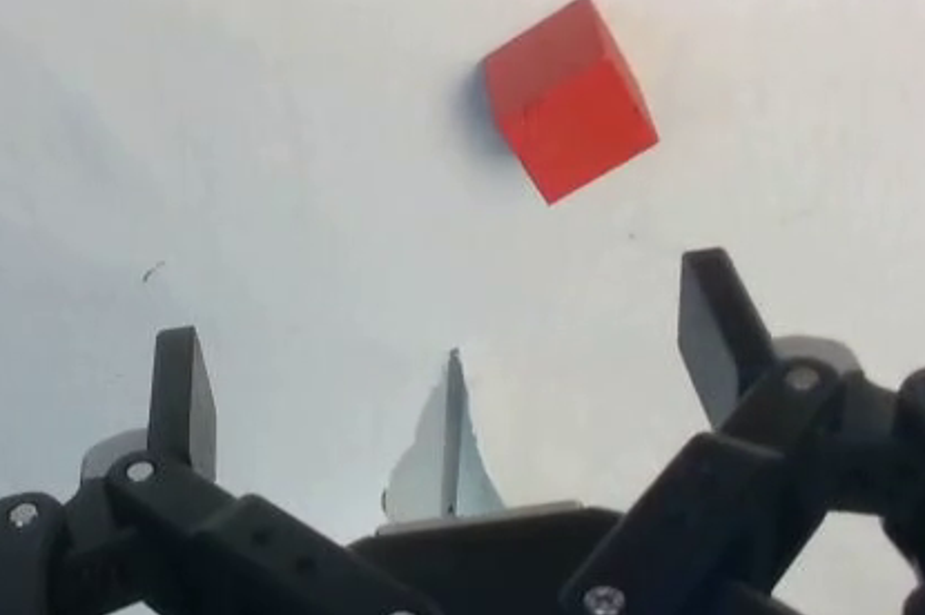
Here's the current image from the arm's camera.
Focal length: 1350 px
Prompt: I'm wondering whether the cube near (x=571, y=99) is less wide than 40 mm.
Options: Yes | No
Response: No

